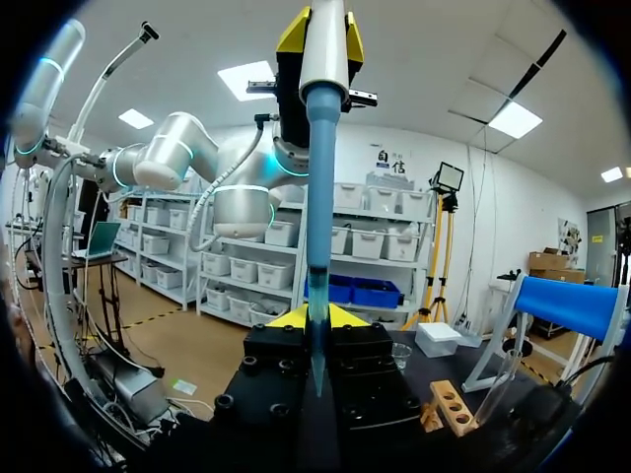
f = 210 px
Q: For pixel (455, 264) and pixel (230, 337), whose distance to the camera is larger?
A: pixel (455, 264)
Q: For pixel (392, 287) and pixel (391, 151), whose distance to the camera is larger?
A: pixel (391, 151)
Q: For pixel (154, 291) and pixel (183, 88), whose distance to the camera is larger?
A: pixel (154, 291)
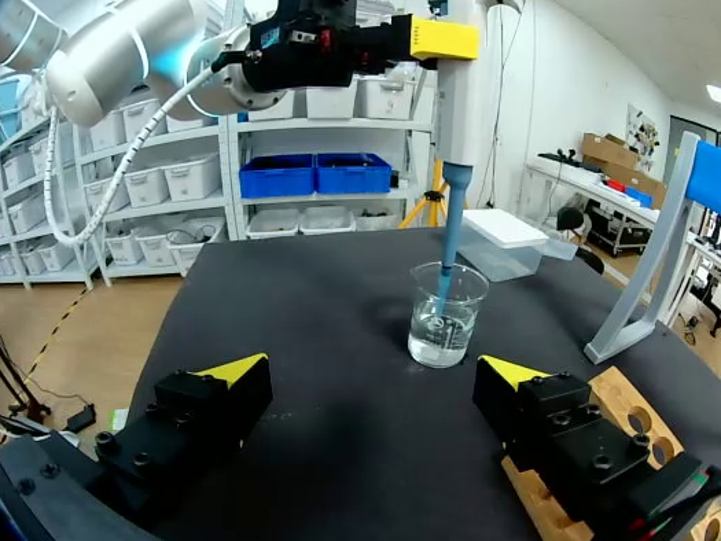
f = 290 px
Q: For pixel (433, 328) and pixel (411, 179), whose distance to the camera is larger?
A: pixel (411, 179)
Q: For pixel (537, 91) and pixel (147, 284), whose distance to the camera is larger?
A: pixel (537, 91)
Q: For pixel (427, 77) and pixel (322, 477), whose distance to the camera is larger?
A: pixel (427, 77)
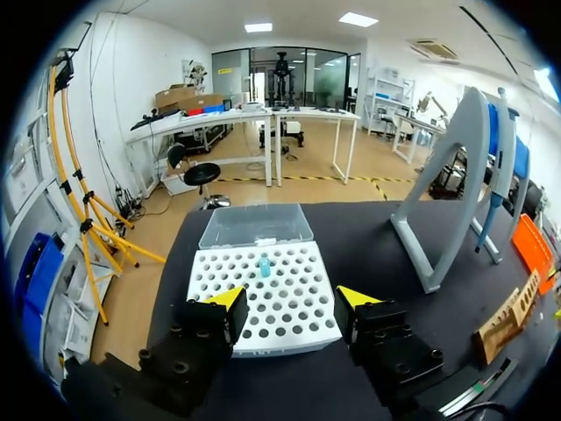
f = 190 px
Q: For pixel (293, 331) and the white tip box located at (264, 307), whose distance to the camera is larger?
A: the white tip box located at (264, 307)
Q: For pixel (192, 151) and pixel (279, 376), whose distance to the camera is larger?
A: pixel (192, 151)
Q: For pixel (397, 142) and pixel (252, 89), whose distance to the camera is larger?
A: pixel (252, 89)
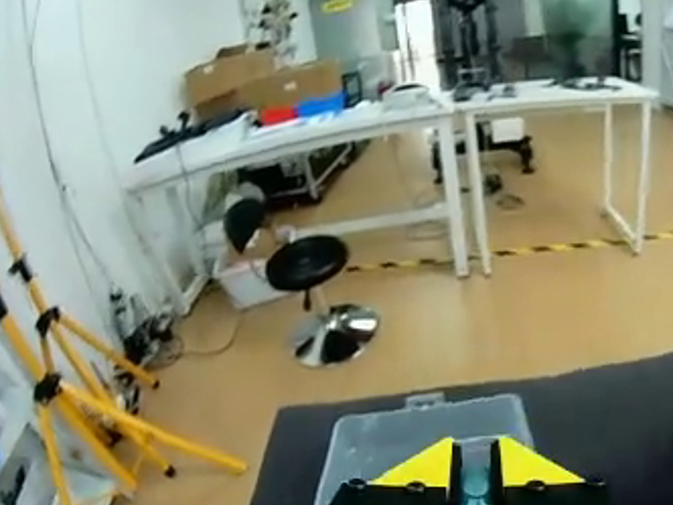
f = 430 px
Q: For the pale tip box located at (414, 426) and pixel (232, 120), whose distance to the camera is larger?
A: pixel (232, 120)
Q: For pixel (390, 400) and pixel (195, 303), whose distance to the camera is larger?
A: pixel (195, 303)
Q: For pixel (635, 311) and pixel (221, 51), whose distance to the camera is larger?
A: pixel (221, 51)
